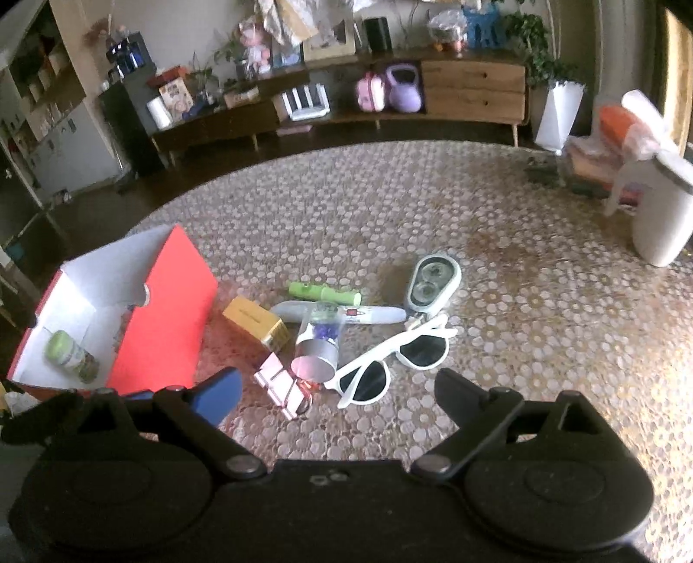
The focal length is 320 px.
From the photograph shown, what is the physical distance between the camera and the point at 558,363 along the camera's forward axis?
0.242 m

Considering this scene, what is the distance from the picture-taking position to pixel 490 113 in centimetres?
125.4

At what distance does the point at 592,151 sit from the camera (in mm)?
352

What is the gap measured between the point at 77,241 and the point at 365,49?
254.9 cm

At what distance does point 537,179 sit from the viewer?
0.412m

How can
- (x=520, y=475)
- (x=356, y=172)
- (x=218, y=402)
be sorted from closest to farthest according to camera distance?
1. (x=520, y=475)
2. (x=218, y=402)
3. (x=356, y=172)

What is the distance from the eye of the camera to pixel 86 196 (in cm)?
269.1

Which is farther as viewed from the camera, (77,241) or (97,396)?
(77,241)

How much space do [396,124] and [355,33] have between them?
60.8 centimetres

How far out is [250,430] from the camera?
0.890ft

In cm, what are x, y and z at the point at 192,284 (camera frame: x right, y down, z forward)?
(-17.0, -1.3, 34.8)

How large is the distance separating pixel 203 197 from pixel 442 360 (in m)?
0.556

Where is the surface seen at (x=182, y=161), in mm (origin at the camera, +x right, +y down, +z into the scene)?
(-1258, -1078, 2212)

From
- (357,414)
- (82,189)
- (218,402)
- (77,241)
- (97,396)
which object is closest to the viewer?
(97,396)

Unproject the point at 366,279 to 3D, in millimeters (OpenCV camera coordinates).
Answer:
(29, -19, 359)

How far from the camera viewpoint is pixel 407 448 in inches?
9.19

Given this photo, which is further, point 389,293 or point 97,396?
point 389,293

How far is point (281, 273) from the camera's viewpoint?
395mm

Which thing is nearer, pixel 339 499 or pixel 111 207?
pixel 339 499

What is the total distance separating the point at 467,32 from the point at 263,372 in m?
1.766

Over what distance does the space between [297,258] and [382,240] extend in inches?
4.30

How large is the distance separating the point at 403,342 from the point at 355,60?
5.449ft

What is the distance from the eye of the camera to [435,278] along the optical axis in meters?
0.319
